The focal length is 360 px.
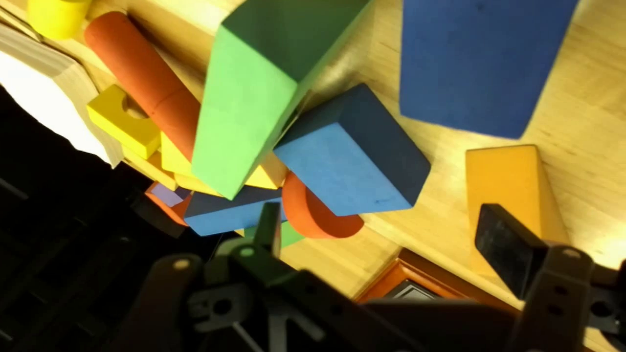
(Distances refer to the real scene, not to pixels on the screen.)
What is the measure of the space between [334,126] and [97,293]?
0.856 metres

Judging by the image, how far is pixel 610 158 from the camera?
174mm

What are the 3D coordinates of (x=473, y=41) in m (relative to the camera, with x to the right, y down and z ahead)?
(0.039, -0.033, 0.087)

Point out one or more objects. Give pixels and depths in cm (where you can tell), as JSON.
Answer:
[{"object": "red arch", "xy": [332, 220]}, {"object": "solid blue block", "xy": [347, 168], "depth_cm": 22.3}, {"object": "green arch block", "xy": [247, 115], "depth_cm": 16.5}, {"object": "orange triangular block", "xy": [503, 188], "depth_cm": 19.8}]

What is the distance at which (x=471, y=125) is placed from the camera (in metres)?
0.105

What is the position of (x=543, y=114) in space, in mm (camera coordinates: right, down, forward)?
(112, -30, 174)

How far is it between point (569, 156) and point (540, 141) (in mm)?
16

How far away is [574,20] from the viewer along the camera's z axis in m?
0.140

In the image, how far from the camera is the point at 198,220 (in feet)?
1.301

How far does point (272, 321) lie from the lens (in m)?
0.094

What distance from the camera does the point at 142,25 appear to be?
0.284 metres

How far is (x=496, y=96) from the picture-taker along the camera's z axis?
94 millimetres

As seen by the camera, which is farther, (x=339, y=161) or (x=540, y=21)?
(x=339, y=161)

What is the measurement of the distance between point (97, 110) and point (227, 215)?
0.582 feet

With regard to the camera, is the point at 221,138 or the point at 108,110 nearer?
the point at 221,138

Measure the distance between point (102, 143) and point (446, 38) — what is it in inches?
19.39

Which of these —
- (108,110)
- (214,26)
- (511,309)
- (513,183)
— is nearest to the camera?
(513,183)

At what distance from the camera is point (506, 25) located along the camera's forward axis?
0.264ft
